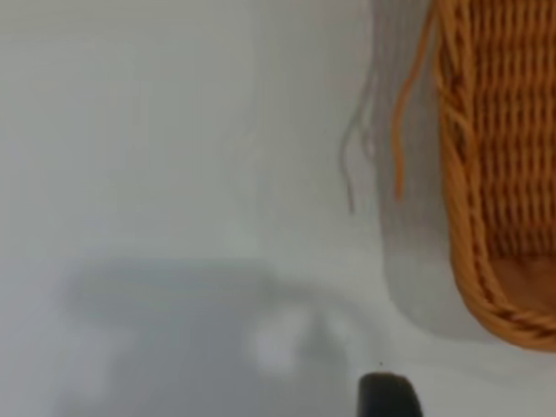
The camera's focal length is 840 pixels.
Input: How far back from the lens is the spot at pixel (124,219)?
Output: 41.9 cm
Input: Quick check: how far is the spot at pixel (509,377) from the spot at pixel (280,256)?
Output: 13.2 cm
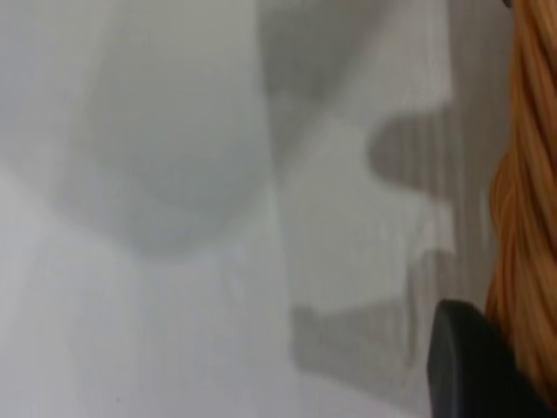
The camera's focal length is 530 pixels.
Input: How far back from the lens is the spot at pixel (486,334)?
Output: 10.7 cm
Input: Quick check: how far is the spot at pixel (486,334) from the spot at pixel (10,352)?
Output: 22.5 cm
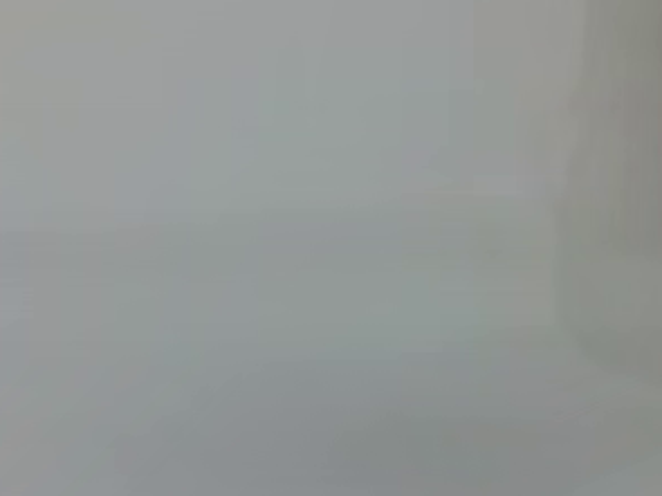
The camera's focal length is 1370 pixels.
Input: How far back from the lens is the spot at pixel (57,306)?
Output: 54.6 cm
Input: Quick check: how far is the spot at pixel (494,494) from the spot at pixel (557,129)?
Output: 16.5 cm
